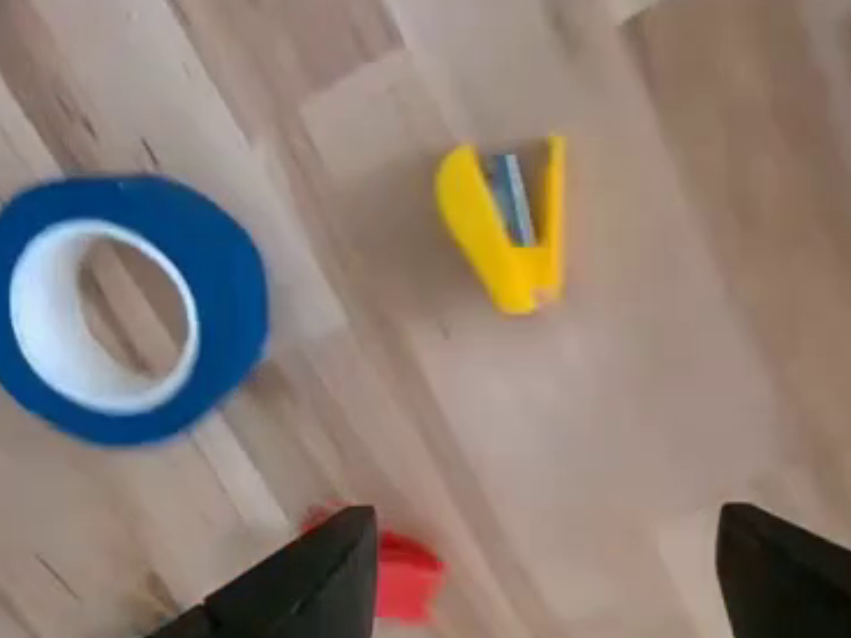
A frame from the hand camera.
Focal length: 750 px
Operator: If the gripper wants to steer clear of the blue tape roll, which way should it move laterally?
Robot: right
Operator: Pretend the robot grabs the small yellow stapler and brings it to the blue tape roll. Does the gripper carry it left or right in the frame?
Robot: left
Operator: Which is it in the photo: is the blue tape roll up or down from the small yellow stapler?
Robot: down
